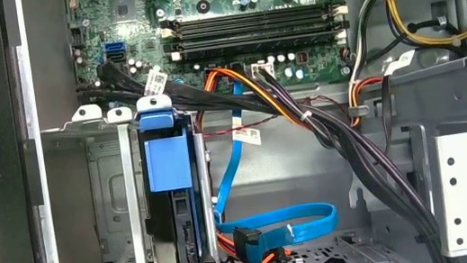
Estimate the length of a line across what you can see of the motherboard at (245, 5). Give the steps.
Real size ~ 24.2 cm
Edge pixels: (67, 5), (344, 5)
Size in the image = 344 - 67 = 277 px
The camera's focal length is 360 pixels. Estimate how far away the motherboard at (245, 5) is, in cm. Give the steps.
Depth = focal length * real size / size in the image = 360 * 24.2 / 277 = 31.5 cm
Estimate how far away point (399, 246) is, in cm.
28.6
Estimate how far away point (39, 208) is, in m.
0.171
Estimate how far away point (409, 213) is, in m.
0.210
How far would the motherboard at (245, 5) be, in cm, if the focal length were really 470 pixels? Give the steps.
Depth = focal length * real size / size in the image = 470 * 24.2 / 277 = 41.1 cm
